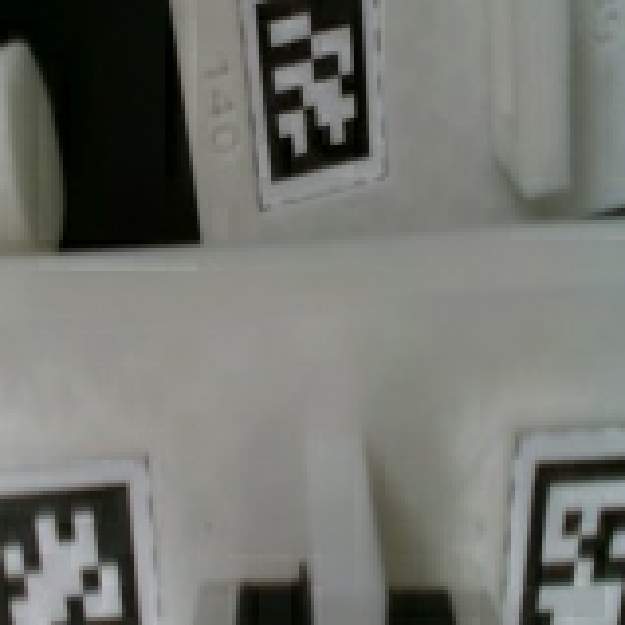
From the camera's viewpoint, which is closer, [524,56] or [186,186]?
[524,56]

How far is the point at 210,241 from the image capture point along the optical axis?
0.124 metres

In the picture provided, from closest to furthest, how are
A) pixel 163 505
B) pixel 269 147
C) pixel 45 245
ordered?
1. pixel 163 505
2. pixel 45 245
3. pixel 269 147

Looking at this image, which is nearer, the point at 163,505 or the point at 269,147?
the point at 163,505

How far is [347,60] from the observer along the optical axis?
0.388 ft

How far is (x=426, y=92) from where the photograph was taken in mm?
120

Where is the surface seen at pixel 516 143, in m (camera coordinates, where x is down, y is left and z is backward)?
(-0.017, -0.036, -0.110)

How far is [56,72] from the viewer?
4.99 inches

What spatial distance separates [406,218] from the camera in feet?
0.412

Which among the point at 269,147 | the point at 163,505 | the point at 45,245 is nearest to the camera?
the point at 163,505

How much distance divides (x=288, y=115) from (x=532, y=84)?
4.4 centimetres

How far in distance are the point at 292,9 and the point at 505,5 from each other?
3.8cm

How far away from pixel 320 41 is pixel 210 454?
58 mm

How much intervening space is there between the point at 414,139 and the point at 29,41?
79 millimetres

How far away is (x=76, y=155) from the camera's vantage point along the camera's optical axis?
131 millimetres

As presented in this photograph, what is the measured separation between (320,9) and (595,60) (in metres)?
0.053

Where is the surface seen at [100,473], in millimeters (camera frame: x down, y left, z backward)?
(11, 26, -76)

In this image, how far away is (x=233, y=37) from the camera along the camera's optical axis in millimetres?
116

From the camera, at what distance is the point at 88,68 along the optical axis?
0.127 meters

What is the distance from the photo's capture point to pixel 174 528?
0.256ft

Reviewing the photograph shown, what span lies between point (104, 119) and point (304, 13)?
0.149 ft

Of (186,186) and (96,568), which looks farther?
(186,186)

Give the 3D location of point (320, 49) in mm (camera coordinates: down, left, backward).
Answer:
(-28, -1, -118)
